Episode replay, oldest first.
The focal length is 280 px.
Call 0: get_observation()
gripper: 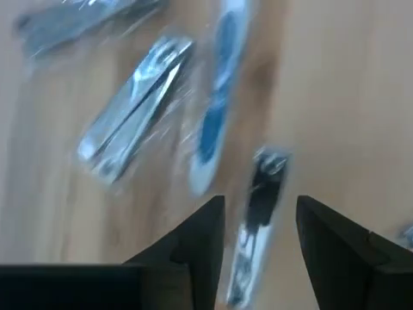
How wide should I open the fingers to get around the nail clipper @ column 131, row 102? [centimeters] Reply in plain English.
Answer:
The span of the nail clipper @ column 131, row 102 from edge to edge is 2.5 cm.
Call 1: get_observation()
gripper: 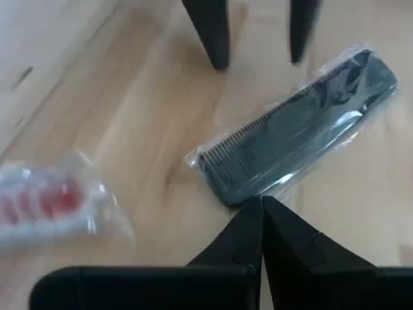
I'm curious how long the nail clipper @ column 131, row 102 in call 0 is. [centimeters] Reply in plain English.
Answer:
Measured along its longest side, the nail clipper @ column 131, row 102 in call 0 is about 8.2 cm.
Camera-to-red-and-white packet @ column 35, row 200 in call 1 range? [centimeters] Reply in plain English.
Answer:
The depth at the red-and-white packet @ column 35, row 200 in call 1 is 9.9 cm.
